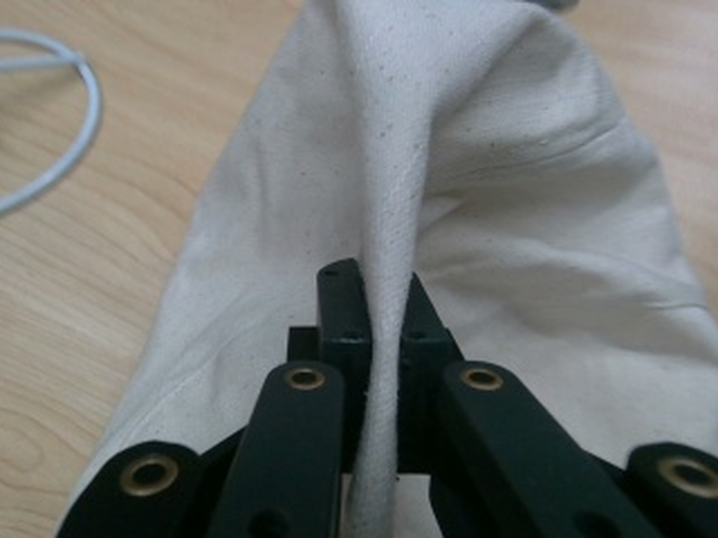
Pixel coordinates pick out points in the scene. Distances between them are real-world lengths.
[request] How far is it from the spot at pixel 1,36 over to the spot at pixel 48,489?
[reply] about 0.251 metres
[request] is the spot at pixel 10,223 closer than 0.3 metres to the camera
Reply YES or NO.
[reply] YES
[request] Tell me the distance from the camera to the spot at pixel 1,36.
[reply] about 0.259 metres
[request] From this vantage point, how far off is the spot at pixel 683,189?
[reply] about 0.258 metres
